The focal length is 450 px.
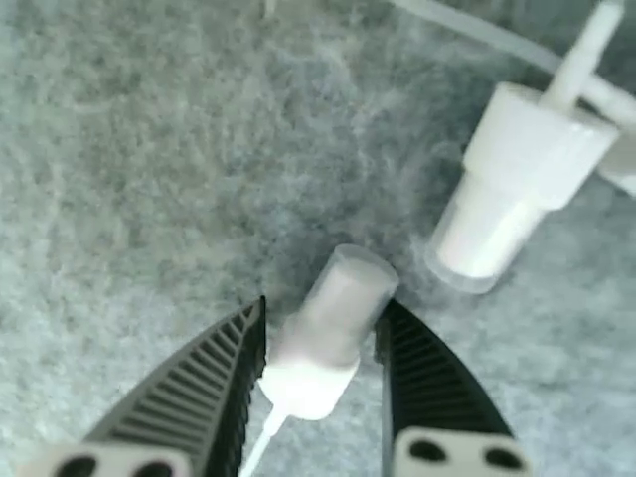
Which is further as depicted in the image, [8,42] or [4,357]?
[4,357]

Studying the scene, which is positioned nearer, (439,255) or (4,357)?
(439,255)

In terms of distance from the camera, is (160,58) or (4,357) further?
(4,357)

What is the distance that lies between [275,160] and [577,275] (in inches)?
3.77

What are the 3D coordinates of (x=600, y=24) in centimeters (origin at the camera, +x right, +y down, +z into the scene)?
(6.0, -4.7, 9.5)

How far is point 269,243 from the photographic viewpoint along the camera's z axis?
0.476ft

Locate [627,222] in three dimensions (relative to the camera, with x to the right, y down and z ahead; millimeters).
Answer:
(86, -7, 125)

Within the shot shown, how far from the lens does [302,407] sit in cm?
13.2

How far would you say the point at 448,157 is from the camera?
0.415ft

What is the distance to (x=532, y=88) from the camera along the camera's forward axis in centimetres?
11.6

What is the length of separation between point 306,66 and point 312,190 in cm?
3.5

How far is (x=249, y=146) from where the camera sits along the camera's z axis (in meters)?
0.133

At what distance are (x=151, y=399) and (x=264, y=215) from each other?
0.068 metres

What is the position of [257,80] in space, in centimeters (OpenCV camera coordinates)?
(-1.7, -4.6, 12.5)

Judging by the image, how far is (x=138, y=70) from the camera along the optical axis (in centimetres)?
12.9

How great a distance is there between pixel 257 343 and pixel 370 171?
5.8 cm

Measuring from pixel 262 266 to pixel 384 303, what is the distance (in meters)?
0.043

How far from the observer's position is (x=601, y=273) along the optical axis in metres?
0.132

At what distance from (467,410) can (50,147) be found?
14.1cm

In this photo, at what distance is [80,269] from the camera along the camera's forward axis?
159 millimetres

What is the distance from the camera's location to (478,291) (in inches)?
5.42
